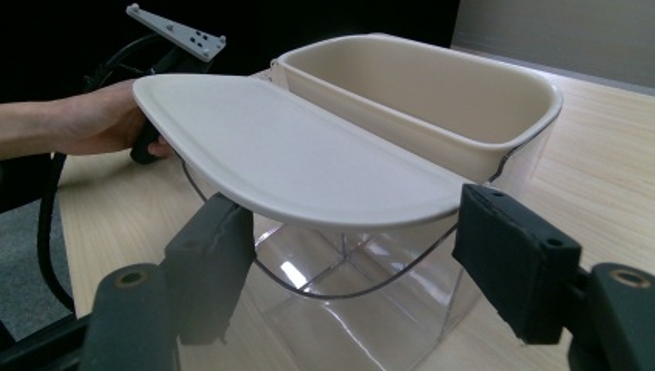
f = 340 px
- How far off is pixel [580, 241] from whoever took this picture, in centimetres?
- approx. 25.2 cm
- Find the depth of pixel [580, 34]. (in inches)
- approx. 54.3 in
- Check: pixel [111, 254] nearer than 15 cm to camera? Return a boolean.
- false
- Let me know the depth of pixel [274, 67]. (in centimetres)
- approx. 22.3 cm
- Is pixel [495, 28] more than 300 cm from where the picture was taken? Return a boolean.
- false
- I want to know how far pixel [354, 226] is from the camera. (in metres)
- approx. 0.089 m
